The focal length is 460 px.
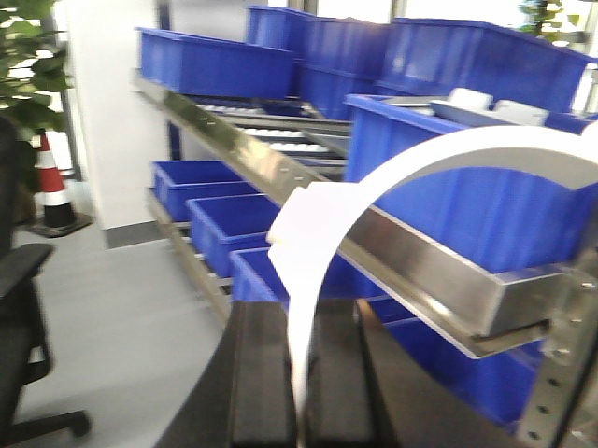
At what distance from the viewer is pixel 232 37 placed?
223.9 centimetres

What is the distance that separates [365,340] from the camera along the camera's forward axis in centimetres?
9.5

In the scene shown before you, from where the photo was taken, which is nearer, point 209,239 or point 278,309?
point 278,309

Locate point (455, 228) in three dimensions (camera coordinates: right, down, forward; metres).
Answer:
(0.199, 0.024, 0.604)

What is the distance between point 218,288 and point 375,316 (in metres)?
1.549

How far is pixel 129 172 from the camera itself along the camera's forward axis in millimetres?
2666

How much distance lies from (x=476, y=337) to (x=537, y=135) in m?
0.517

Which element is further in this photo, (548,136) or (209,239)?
(209,239)

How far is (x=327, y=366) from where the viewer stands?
87 mm

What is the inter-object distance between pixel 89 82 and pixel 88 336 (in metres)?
1.278

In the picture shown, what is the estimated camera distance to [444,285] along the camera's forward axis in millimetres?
614

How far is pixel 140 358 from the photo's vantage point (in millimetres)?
1979

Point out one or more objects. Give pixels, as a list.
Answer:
- orange traffic cone (51,187)

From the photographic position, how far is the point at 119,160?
261.5 cm

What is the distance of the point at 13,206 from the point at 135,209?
1.793 meters

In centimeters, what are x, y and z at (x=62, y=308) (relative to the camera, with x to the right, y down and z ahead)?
(-117.9, 48.5, 228.9)

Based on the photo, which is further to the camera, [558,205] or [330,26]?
[330,26]

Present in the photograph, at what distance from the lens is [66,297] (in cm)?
237.3
